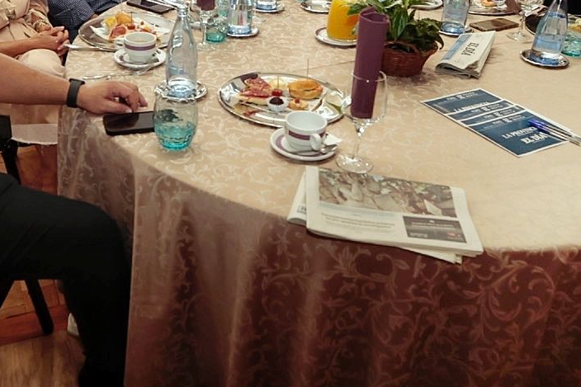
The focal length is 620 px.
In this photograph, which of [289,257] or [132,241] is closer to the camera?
[289,257]

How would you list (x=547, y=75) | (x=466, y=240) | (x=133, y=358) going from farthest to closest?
(x=547, y=75), (x=133, y=358), (x=466, y=240)

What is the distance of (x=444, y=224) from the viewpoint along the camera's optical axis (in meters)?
1.09

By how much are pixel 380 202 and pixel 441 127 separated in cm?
40

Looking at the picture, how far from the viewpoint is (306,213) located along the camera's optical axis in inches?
42.4

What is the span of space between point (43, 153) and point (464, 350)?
7.39 ft

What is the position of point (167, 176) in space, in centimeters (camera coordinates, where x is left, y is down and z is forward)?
(24, -3, 116)

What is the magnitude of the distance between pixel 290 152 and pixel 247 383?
48 cm

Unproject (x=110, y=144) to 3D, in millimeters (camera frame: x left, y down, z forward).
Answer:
(394, -106, 1308)

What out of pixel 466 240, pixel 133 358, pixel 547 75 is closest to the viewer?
pixel 466 240

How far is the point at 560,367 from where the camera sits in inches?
49.7

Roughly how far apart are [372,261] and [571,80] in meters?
1.02

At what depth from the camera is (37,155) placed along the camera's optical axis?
9.34ft

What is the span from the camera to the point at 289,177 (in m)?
1.19

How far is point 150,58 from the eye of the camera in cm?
162

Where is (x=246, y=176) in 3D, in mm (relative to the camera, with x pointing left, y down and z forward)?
(88, -34, 1174)

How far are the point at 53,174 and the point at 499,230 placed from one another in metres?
2.08

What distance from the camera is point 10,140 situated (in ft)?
5.61

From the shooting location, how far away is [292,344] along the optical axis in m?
1.25

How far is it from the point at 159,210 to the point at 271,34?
0.95 m

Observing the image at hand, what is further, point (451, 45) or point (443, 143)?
point (451, 45)

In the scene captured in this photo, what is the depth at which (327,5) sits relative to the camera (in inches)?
87.6

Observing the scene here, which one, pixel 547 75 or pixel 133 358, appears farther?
pixel 547 75
